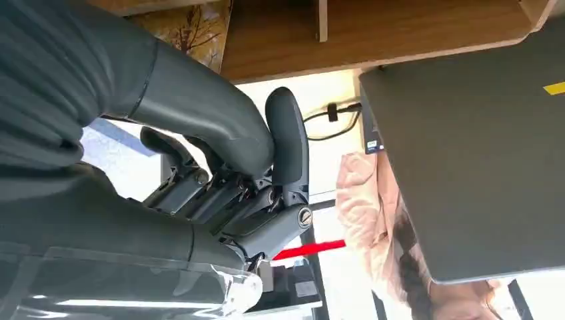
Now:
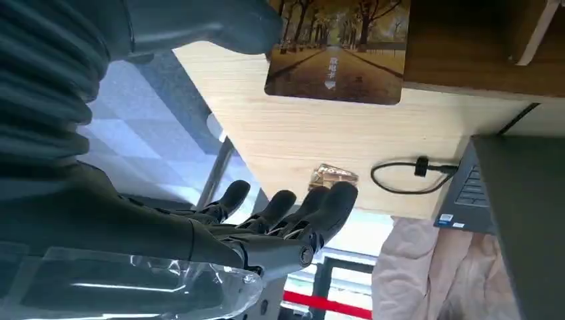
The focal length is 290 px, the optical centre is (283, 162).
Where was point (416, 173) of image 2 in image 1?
[330, 120]
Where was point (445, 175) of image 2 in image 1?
[355, 113]
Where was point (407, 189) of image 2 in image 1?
[331, 132]
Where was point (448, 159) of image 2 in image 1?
[351, 99]
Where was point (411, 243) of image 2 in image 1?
[355, 171]
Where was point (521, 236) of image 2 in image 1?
[404, 154]
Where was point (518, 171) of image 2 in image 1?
[397, 98]
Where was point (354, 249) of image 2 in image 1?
[321, 189]
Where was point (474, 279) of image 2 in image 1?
hidden
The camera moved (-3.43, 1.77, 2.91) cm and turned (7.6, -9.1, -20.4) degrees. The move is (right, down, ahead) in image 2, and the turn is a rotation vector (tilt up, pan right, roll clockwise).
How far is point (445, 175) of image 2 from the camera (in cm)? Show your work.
In image 1: (355, 113)
Lens distortion: small
Without the rotation = (355, 113) rotated by (-7.6, 9.1, 20.4) degrees = (411, 187)
Parallax in x = 411 - 445 = -34 px
Pixels from centre = 411 - 283 = 128 px
Depth = (focal length * move right - pixels from centre * move ahead) / parallax = (290 * (-3.43) - 128 * 2.91) / (-34) = (-994.7 - 372.48) / (-34) = -1367.18 / (-34) = 40.2 cm
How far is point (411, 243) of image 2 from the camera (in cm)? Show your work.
In image 1: (355, 171)
Lens distortion: small
Without the rotation = (355, 171) rotated by (-7.6, 9.1, 20.4) degrees = (392, 246)
Parallax in x = 392 - 411 = -19 px
Pixels from centre = 392 - 283 = 109 px
Depth = (focal length * move right - pixels from centre * move ahead) / parallax = (290 * (-3.43) - 109 * 2.91) / (-19) = (-994.7 - 317.19) / (-19) = -1311.89 / (-19) = 69.0 cm
